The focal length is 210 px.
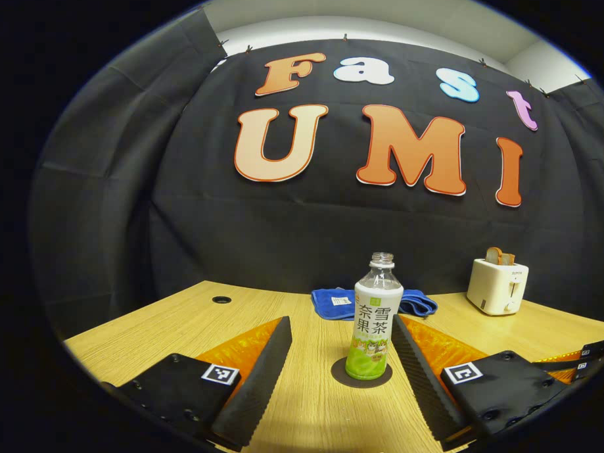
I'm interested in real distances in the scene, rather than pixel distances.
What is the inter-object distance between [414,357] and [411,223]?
54.9 cm

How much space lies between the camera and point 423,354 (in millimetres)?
78

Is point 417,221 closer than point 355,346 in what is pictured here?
No

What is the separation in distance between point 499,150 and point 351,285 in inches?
31.18

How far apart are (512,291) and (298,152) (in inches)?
30.77

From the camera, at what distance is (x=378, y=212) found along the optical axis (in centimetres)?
56.1

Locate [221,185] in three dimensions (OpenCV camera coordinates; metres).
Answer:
(-0.266, -0.148, 0.636)

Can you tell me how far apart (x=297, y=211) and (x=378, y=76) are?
2.346 feet

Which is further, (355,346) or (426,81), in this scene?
(426,81)

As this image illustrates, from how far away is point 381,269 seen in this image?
218mm

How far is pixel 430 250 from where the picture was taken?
55.6 cm

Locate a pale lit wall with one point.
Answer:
(382, 31)

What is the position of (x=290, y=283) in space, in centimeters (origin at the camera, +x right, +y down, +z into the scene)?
(-3.9, 19.9, 62.6)

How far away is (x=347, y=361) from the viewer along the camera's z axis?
227 millimetres

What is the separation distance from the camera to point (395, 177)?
1.773ft

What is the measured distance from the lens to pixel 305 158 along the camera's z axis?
59.2 centimetres

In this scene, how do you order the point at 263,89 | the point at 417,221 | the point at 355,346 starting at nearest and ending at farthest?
the point at 355,346, the point at 417,221, the point at 263,89

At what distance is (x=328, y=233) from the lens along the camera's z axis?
58.7 centimetres
